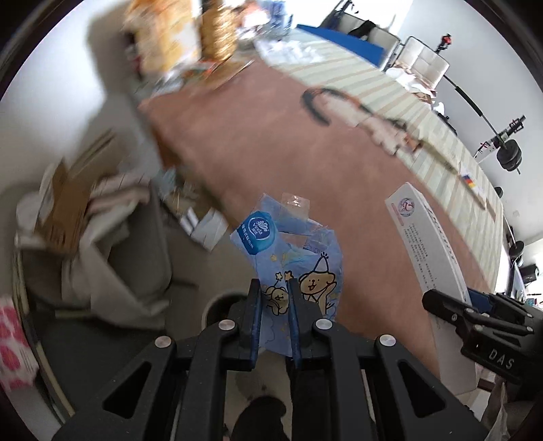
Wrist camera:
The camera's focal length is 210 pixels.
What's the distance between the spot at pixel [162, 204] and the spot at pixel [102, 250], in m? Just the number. 0.340
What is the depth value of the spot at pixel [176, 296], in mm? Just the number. 875
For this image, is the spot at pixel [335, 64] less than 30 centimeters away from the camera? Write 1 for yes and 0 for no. 0
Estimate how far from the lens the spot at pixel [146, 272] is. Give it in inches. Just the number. 19.5
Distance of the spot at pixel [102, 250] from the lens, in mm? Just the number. 450
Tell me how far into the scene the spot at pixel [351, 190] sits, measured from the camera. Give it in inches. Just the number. 11.9
